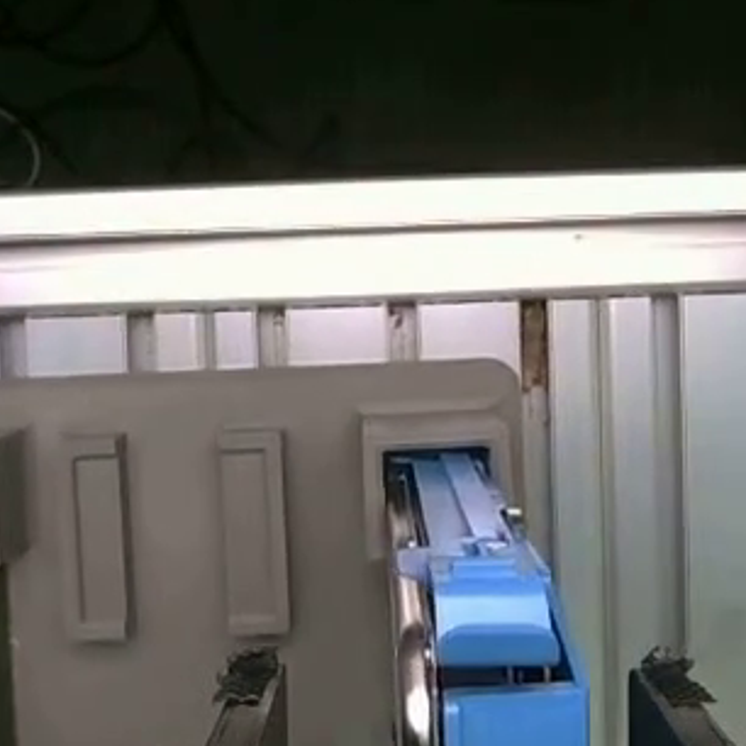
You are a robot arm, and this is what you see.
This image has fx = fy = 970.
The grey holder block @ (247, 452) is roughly 2 cm across.
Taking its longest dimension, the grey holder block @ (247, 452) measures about 6 cm.
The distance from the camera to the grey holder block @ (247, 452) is 28 cm.
